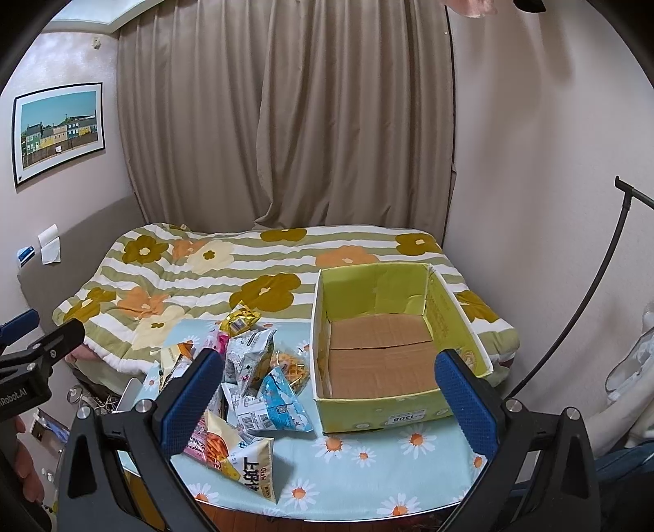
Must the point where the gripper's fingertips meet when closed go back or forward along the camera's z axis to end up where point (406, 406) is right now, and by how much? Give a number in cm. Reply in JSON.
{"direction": "forward", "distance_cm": 16.9}

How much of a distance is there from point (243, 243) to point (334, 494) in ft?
4.361

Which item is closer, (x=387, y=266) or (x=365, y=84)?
(x=387, y=266)

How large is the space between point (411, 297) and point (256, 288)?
2.252 ft

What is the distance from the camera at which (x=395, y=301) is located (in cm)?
59.3

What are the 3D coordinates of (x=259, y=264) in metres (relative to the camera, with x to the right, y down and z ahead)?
(-0.342, -0.080, 1.216)

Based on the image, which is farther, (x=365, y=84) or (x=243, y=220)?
(x=243, y=220)

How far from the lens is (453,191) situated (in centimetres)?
146.5

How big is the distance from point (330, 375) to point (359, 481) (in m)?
0.214

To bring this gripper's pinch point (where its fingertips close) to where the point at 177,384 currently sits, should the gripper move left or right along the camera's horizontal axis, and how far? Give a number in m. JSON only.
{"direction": "left", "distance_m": 0.059}

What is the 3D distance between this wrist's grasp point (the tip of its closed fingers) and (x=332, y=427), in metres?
0.282

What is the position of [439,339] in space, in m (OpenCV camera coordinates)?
(0.234, 0.125, 0.483)

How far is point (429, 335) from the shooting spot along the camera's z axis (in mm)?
528

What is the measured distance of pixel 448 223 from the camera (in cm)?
158.9

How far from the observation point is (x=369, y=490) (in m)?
0.272

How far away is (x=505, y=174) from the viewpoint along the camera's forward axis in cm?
87.8

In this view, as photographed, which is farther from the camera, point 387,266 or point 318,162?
point 318,162

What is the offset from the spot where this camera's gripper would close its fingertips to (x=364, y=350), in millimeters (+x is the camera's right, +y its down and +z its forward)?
(74, 109, 377)

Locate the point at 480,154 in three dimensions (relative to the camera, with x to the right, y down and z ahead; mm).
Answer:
(821, -681, 1052)

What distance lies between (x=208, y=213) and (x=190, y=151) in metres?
0.494

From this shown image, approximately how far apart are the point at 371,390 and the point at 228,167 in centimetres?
159.6

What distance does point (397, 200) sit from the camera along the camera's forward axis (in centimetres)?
159.0

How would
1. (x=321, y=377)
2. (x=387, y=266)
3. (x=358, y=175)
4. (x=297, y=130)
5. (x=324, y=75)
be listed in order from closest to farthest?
(x=321, y=377), (x=387, y=266), (x=324, y=75), (x=297, y=130), (x=358, y=175)

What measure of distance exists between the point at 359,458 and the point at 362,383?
0.478 feet

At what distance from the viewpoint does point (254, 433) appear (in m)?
0.346

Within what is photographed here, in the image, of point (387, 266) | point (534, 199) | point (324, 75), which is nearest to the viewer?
point (387, 266)

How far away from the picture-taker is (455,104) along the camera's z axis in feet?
3.731
